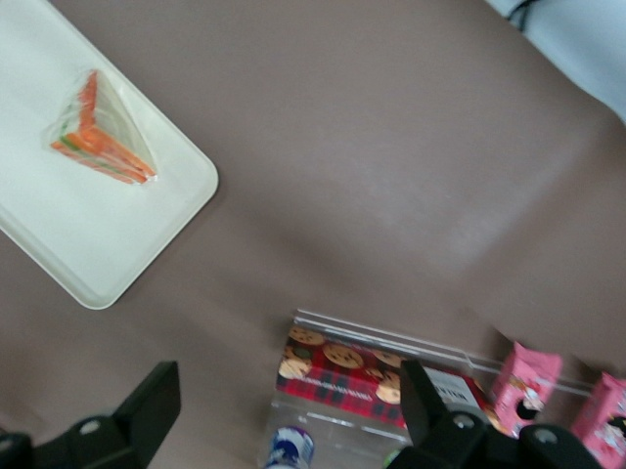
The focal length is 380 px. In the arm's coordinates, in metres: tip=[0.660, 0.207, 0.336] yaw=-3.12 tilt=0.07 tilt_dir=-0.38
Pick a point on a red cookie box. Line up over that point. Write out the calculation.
Red cookie box: pixel (350, 376)
Where the gripper would land: (327, 249)
Gap right in the picture ≈ 0.026 m
Gap up in the picture ≈ -0.119 m
Picture right, in the arm's axes = (cos(yaw), sin(yaw)) = (cos(-3.12), sin(-3.12)) = (-1.000, -0.022)
Picture up, in the arm's axes = (-sin(yaw), cos(yaw)) = (0.022, -1.000)
Move = gap right × picture right + gap up × picture up = 0.026 × (-1.000, -0.022) + (-0.119) × (0.022, -1.000) = (-0.029, 0.118) m
Target = tip + move = (0.660, 0.207) + (-0.029, 0.118) = (0.631, 0.325) m
Distance to move = √((-0.029)² + 0.118²) = 0.122 m
Lined up already (within 0.02 m)? 0.122 ≥ 0.02, so no
